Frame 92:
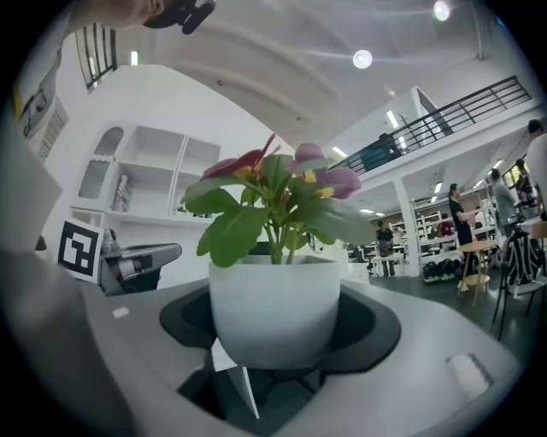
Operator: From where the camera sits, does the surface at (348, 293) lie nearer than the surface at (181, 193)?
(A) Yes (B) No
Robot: A
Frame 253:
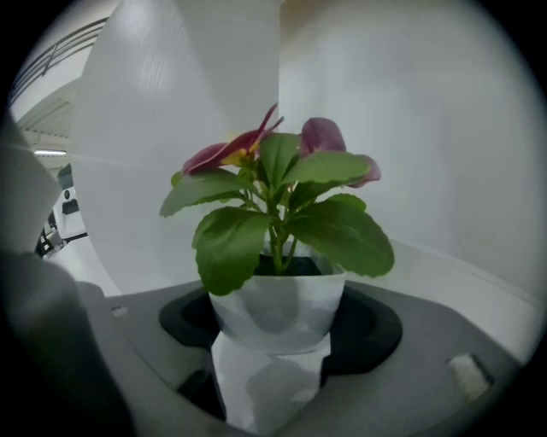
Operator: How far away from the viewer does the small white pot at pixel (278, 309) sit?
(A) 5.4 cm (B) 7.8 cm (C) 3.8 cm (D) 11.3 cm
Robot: A
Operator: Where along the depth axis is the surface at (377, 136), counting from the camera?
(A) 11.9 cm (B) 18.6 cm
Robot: A
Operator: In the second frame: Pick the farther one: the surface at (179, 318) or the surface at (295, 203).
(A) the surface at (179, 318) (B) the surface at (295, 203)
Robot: B
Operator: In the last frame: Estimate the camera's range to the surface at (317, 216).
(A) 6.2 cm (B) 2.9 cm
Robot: A
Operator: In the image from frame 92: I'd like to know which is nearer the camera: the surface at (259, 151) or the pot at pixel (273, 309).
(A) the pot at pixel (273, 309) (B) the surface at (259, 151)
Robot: A
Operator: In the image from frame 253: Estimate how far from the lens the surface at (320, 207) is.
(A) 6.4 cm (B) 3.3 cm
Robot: A
